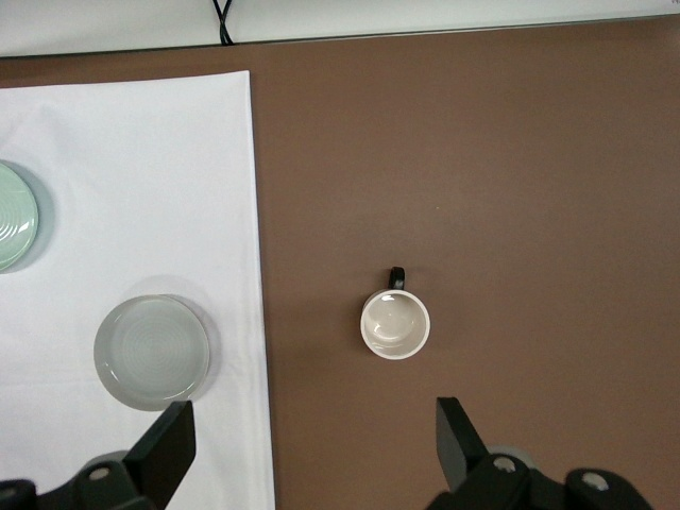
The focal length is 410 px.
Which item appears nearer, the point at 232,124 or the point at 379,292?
the point at 379,292

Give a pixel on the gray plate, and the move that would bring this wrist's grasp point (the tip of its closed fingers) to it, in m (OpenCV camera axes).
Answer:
[152, 353], offset (-0.293, 0.095, 0.490)

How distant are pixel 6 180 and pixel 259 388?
522mm

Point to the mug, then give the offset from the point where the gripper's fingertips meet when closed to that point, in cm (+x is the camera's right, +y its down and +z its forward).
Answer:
[395,324], offset (9.4, 4.6, 48.0)

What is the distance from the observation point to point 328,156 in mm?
654

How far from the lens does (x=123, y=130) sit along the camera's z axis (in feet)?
2.181

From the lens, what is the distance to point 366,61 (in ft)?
2.140

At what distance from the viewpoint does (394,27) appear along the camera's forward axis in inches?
25.51

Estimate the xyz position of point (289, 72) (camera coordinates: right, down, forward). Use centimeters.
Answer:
(-8.5, -29.5, 65.7)

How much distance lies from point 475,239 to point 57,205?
67.9 centimetres

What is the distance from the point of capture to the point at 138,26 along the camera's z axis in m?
0.651

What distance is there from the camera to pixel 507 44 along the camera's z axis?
0.644 meters

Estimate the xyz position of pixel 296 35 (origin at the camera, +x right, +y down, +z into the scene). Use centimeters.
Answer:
(-7.3, -35.4, 65.4)

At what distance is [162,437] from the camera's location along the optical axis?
12.3cm

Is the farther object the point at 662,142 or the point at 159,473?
the point at 662,142

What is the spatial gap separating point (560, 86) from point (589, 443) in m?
0.561

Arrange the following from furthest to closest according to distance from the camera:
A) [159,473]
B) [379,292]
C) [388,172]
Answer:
[388,172]
[379,292]
[159,473]

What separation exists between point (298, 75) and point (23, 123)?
0.459 metres

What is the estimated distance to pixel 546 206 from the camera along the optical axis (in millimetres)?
641
